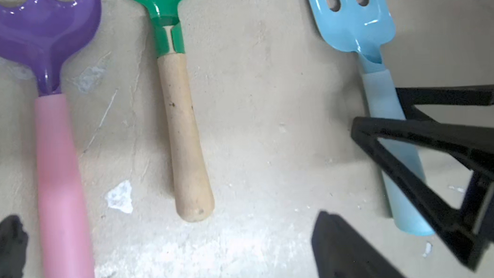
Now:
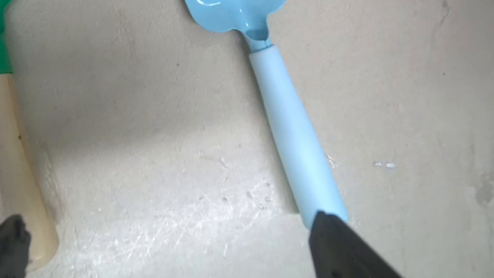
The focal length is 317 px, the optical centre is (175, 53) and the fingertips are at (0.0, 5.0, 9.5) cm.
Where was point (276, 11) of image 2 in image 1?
[384, 43]
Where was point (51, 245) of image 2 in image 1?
[209, 208]
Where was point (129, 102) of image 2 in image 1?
[262, 98]
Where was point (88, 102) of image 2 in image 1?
[231, 91]
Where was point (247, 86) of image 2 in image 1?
[357, 101]
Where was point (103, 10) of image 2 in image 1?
[249, 18]
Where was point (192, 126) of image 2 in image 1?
[309, 127]
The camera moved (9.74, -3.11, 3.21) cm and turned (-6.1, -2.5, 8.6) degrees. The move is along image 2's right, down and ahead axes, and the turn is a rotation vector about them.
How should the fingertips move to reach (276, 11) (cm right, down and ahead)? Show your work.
Same point in image 1: (384, 43)
Lens distortion: small
Without the rotation = (384, 43) rotated by (6.1, 2.5, -8.6) degrees = (401, -26)
Disparity in x = 401 - 276 = 125 px
Pixels from centre = 401 - 175 = 226 px
Depth = (focal length * move right - pixels from centre * move ahead) / disparity = (317 * 9.74 - 226 * 3.21) / 125 = (3087.58 - 725.46) / 125 = 2362.12 / 125 = 18.9 cm
Right of the camera = (x - centre x) * depth / focal length = (276 - 175) * 18.9 / 317 = 6.0 cm
Down from the camera = (y - centre y) * depth / focal length = (11 - 53) * 18.9 / 317 = -2.5 cm
From the fingertips = (right, down, depth) - fingertips = (6.0, -2.5, 18.9) - (0.0, 5.0, 9.5) = (6.0, -7.5, 9.4) cm
Between the fingers? no
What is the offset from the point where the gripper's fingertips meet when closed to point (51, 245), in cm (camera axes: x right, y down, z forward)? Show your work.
Same point in image 1: (209, 208)
Lens distortion: small
Without the rotation = (209, 208) rotated by (6.1, 2.5, -8.6) degrees = (241, 162)
Disparity in x = 241 - 51 = 190 px
Pixels from centre = 241 - 175 = 66 px
Depth = (focal length * move right - pixels from centre * move ahead) / disparity = (317 * 9.74 - 66 * 3.21) / 190 = (3087.58 - 211.86) / 190 = 2875.72 / 190 = 15.1 cm
Right of the camera ~ -5.9 cm
Down from the camera ~ 8.5 cm
From the fingertips = (right, down, depth) - fingertips = (-5.9, 8.5, 15.1) - (0.0, 5.0, 9.5) = (-5.9, 3.5, 5.6) cm
Between the fingers? no
